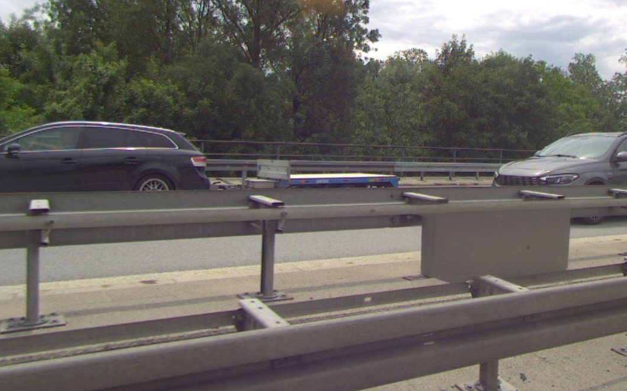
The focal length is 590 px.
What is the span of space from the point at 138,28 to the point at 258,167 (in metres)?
31.6

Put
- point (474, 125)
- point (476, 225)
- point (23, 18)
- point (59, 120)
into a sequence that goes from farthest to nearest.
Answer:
point (23, 18) > point (474, 125) > point (59, 120) > point (476, 225)

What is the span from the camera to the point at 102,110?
94.3 feet

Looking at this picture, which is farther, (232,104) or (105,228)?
(232,104)

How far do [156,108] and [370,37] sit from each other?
1759cm

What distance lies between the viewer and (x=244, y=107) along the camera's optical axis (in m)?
31.8

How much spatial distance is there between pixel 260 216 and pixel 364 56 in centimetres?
4019

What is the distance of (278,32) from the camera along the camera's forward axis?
3572 centimetres

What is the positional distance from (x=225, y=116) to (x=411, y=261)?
28.3m

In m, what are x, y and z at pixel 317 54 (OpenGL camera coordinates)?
(0.33, 9.31, -39.63)

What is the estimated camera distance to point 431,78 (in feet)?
139

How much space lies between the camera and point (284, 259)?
16.0ft

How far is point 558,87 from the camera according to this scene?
42131 millimetres

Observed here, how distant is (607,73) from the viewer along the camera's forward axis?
233 feet

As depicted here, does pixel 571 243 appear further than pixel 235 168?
No

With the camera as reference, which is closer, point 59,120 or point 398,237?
point 398,237

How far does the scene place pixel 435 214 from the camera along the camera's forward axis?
14.4ft

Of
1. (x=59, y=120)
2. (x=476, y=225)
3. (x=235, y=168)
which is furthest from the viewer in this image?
(x=59, y=120)

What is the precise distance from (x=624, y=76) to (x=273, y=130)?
50850 mm

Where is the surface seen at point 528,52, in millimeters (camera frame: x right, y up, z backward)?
(14201, 9050, -37275)

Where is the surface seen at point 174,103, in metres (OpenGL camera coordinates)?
(-6.84, 4.40, -29.32)

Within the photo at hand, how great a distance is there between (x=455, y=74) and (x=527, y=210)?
3394 centimetres

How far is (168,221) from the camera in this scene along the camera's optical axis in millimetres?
3900
